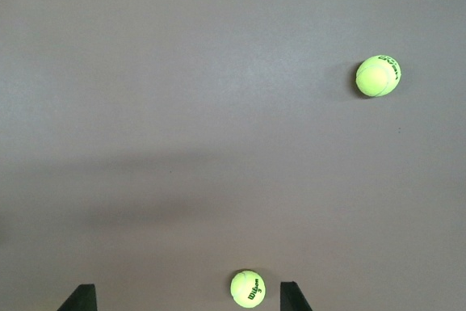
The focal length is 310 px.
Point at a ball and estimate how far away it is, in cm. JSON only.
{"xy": [379, 74], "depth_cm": 50.2}
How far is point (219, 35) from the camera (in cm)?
55.0
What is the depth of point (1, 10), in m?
0.554
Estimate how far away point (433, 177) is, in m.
0.589
